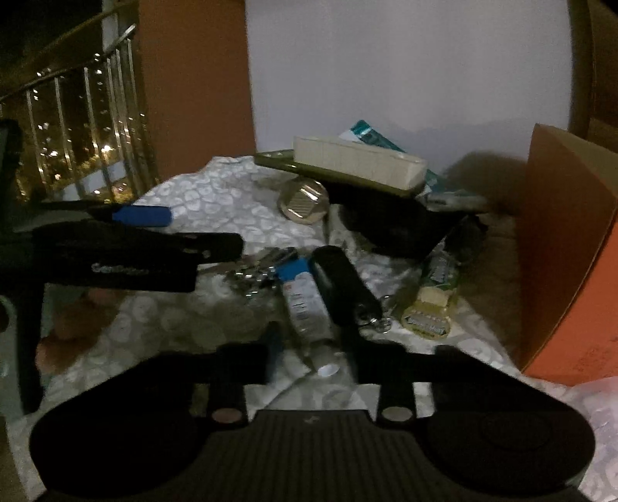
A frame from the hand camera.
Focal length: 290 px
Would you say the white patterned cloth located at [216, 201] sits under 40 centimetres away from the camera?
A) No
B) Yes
B
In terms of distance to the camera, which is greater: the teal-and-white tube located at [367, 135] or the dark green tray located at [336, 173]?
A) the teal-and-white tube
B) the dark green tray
A
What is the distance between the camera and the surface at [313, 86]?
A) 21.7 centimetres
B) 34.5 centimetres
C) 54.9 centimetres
B
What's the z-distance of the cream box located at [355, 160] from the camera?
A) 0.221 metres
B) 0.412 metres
A
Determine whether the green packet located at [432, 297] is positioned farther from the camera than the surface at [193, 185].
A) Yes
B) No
B
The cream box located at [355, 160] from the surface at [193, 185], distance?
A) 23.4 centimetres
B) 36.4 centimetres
A
